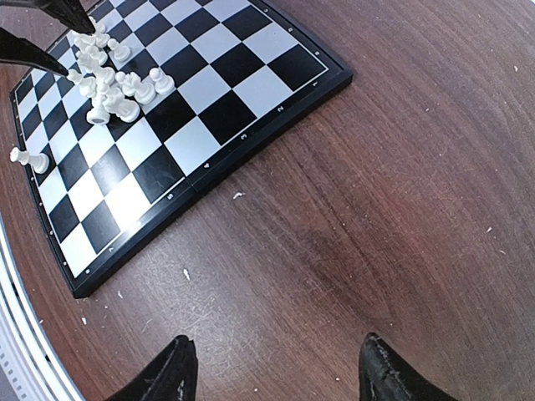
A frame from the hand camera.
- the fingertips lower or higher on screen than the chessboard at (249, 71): lower
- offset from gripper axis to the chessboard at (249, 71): 19 millimetres to the left, then 95 millimetres up
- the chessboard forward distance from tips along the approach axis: 154 millimetres
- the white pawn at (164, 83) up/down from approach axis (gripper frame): 90 millimetres up
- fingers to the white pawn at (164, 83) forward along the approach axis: 149 millimetres
